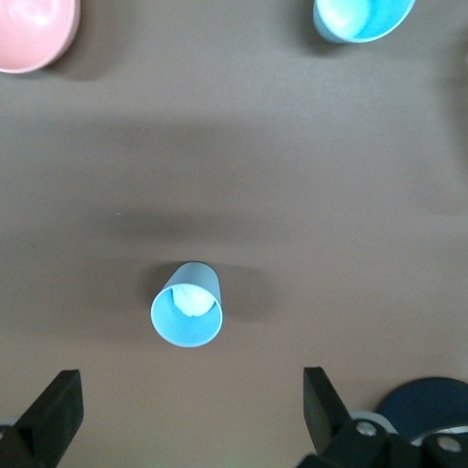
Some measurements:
<question>Would the sky-blue cup at (187,312) go between two walls 0.05 m apart? Write 1 for yes and 0 for no.</question>
<answer>0</answer>
<question>Guess how far the pale blue cup at (356,21) is from the lens. (in metres)</question>
<answer>0.35 m</answer>
